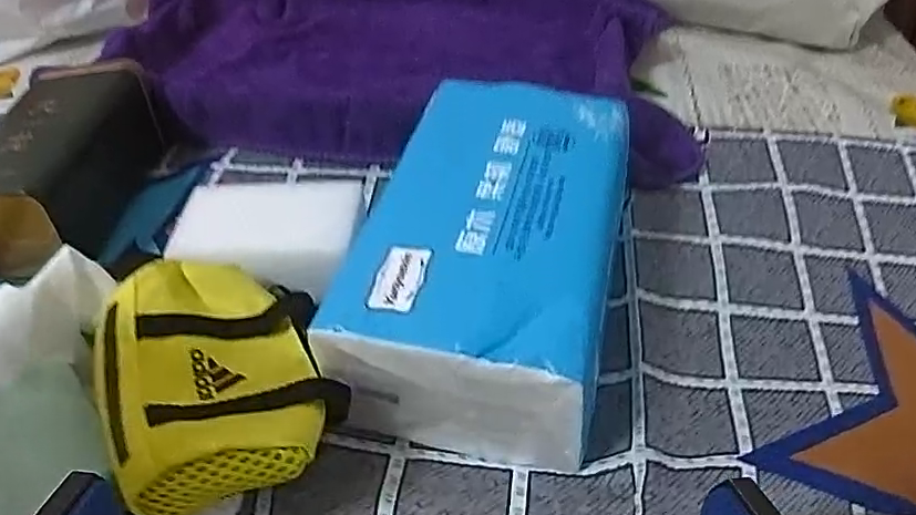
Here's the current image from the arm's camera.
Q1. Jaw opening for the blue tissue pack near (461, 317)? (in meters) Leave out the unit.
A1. 0.087

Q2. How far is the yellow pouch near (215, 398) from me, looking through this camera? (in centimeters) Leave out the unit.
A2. 21.5

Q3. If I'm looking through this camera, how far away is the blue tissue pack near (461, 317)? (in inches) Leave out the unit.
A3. 8.1

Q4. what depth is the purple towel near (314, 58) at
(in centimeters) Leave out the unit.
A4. 44.1

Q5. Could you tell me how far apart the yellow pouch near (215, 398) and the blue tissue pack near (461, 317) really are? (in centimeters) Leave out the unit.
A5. 8.4

